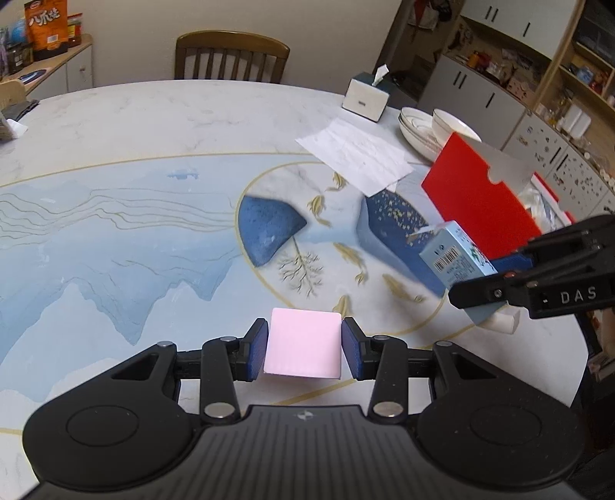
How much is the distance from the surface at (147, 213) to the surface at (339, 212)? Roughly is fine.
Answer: 0.21 m
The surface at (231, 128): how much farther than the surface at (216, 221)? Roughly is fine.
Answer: 0.12 m
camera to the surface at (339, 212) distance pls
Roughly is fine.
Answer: 0.32 m
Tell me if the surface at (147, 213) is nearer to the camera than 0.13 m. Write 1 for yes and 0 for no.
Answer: 0
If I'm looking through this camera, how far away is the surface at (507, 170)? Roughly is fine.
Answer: 0.42 m
